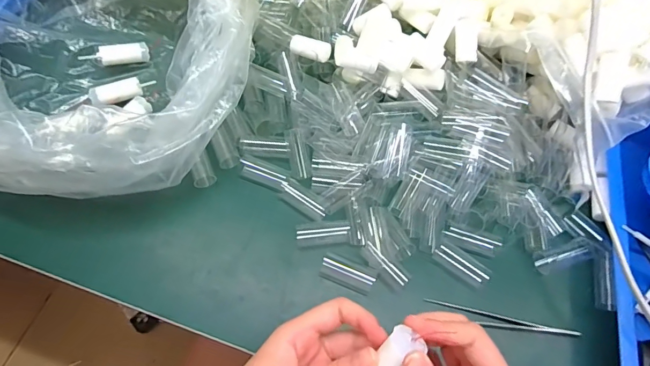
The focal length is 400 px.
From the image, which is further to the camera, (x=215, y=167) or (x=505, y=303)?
(x=215, y=167)

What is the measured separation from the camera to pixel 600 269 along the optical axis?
36.7cm

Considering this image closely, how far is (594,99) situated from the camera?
1.147ft

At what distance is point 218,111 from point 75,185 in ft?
0.447

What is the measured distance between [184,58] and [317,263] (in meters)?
0.214

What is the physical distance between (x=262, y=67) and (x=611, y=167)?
1.203ft

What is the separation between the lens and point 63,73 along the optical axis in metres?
0.426

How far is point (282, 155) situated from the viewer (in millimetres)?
394

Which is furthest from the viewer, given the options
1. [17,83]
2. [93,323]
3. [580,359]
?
[93,323]

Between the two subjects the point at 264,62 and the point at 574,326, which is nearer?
the point at 574,326

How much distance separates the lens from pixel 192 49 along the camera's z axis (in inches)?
13.77

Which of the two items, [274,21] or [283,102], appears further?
[274,21]

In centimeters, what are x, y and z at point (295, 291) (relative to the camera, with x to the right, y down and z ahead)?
(-2.6, 9.4, 35.1)

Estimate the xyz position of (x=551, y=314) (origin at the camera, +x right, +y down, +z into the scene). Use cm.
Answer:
(19.7, 11.5, 35.2)

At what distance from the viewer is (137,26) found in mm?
471

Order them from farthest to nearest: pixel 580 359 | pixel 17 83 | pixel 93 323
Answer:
1. pixel 93 323
2. pixel 17 83
3. pixel 580 359

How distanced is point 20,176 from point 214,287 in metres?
0.182

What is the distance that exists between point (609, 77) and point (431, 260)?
0.220 m

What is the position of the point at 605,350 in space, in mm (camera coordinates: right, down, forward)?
(239, 142, 344)

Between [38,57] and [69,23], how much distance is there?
0.213 feet

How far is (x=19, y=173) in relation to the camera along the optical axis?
32.4 centimetres

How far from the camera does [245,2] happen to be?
0.374 meters

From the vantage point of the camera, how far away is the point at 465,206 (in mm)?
382
